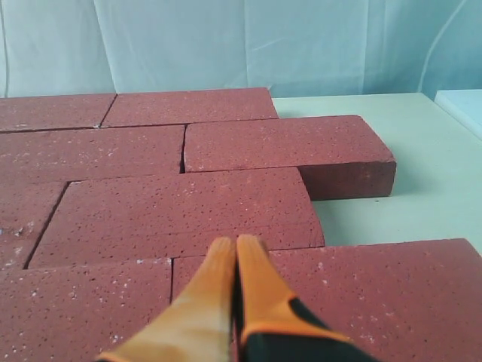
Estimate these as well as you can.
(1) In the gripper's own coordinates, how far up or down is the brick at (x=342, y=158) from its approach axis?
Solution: down by 67 mm
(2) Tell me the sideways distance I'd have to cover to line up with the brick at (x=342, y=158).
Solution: right by 118 mm
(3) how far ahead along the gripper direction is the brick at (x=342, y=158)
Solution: 289 mm
